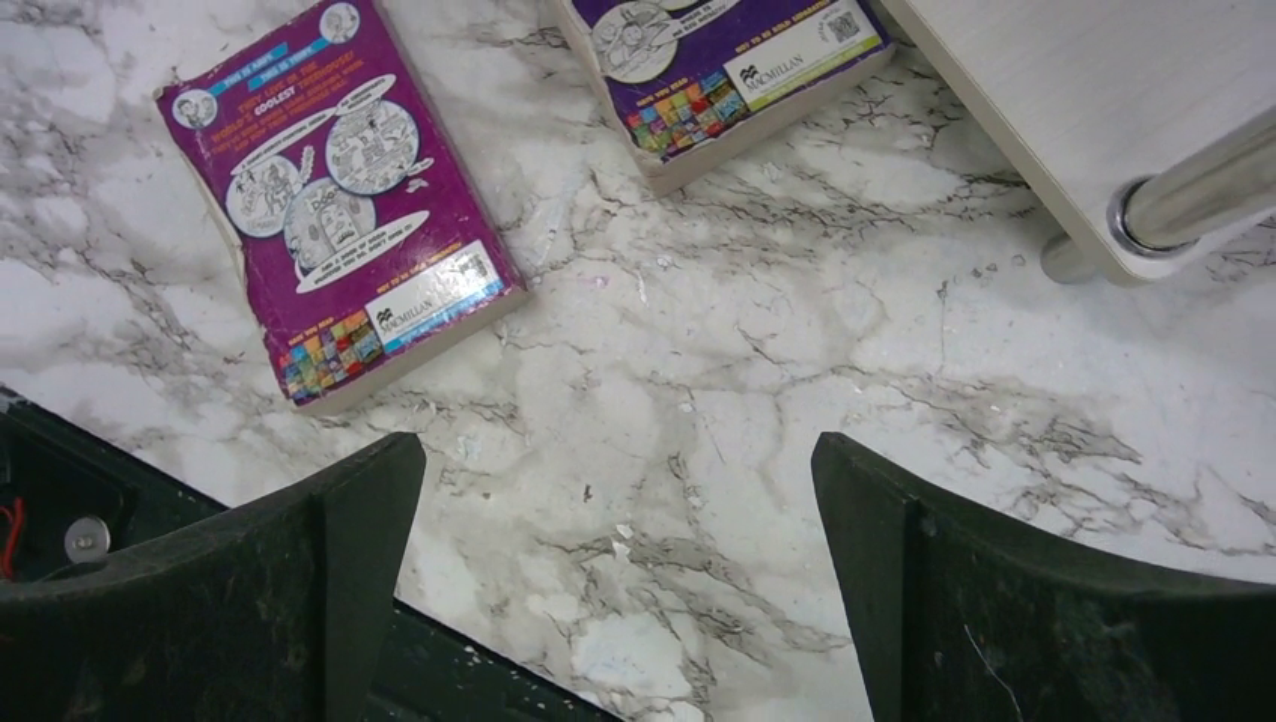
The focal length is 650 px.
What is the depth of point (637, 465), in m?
0.322
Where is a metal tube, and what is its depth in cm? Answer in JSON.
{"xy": [1216, 188], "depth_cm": 18.7}
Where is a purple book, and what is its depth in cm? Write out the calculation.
Location: (303, 124)
Edge pixels: (236, 255), (449, 144)
Span in pixels = sqrt((449 - 236)^2 + (255 - 144)^2) = 240 px
Real span ≈ 12.6 cm
Distance from the camera = focal length * real span / span in pixels = 650 * 12.6 / 240 = 34.1 cm
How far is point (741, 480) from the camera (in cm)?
31.2
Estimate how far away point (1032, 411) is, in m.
0.292
